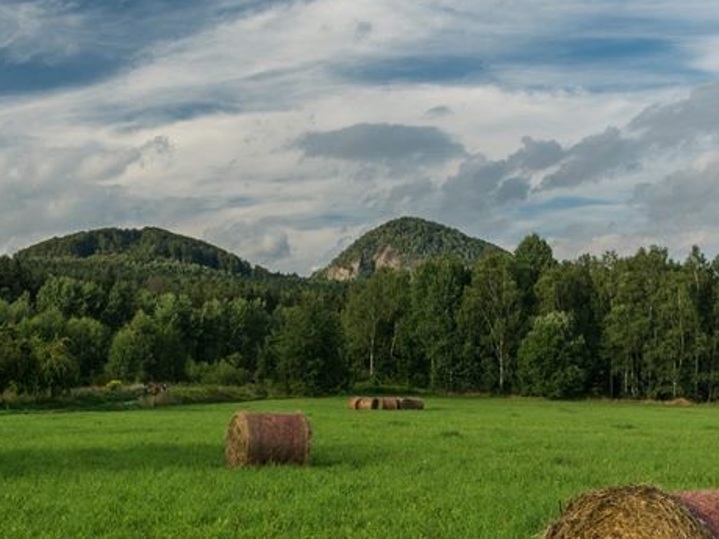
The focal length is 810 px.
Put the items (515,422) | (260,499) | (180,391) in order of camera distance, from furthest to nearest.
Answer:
1. (180,391)
2. (515,422)
3. (260,499)

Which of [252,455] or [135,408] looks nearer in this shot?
[252,455]

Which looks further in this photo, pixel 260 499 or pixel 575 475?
pixel 575 475

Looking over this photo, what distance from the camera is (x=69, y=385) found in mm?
59043

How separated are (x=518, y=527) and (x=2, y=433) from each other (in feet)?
73.1

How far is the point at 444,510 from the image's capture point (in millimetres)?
13311

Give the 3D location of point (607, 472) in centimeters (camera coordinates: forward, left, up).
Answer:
(1924, -565, -476)

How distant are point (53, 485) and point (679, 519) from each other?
12.4 meters

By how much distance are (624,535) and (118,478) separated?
471 inches

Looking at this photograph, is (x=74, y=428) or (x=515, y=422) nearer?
(x=74, y=428)

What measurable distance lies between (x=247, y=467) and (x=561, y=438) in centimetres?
1521

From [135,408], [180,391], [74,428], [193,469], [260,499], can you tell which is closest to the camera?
[260,499]

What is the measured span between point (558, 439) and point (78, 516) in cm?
2055

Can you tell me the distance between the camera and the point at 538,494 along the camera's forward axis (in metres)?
15.2

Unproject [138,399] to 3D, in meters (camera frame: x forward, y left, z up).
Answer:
(60.04, 16.99, -9.99)

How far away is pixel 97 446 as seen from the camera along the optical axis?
22.7 m

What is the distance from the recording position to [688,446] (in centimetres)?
2798

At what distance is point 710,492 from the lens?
21.2ft

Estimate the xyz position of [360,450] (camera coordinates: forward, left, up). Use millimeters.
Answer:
(23237, 28, -5277)

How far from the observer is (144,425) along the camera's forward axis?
32871 millimetres

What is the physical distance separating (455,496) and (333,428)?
726 inches

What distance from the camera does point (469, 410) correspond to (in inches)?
2121

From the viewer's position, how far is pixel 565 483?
16.9 metres
